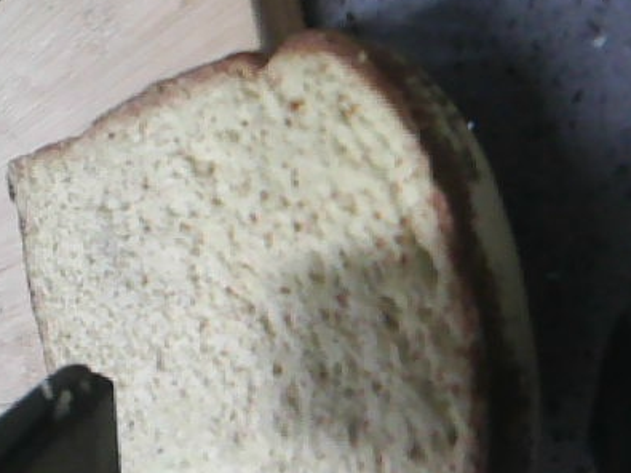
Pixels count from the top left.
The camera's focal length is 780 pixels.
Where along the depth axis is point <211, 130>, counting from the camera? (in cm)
The depth is 16 cm.
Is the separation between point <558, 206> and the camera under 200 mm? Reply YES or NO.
YES.
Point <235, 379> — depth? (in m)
About 0.16 m.
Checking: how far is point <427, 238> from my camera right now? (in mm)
Depth: 124 mm.
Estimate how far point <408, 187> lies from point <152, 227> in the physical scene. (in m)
I get 0.07 m.
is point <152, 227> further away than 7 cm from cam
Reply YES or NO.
YES.
